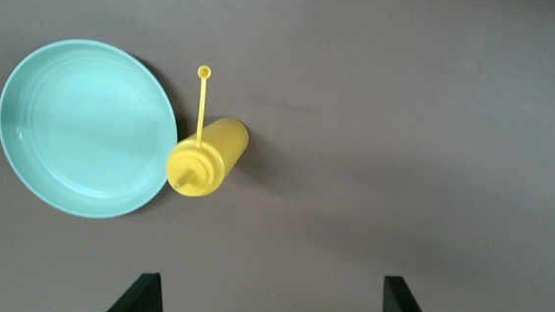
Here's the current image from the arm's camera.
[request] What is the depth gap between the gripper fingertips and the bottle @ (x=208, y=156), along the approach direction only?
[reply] 5.5 in.
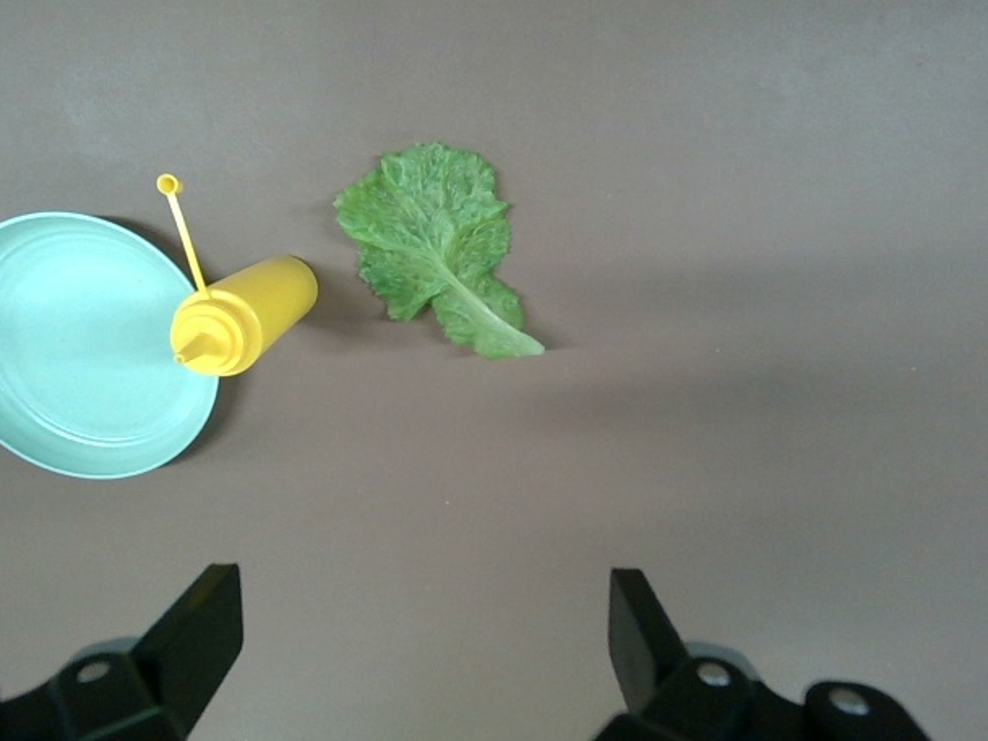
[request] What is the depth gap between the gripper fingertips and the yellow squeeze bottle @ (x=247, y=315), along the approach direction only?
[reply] 6.9 in.
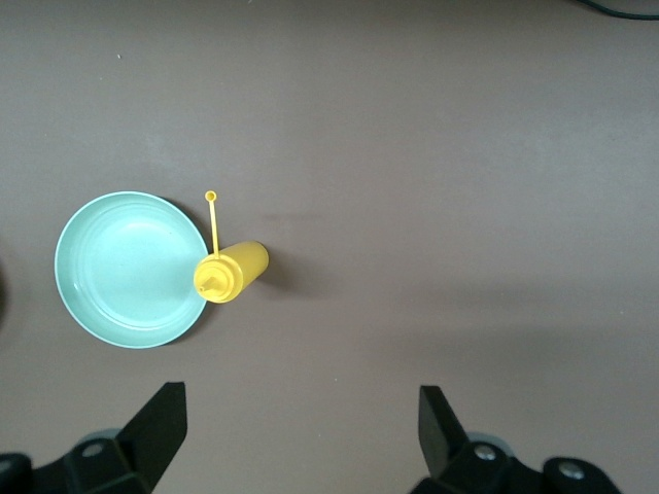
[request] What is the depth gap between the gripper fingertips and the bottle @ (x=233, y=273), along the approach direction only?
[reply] 8.3 in.
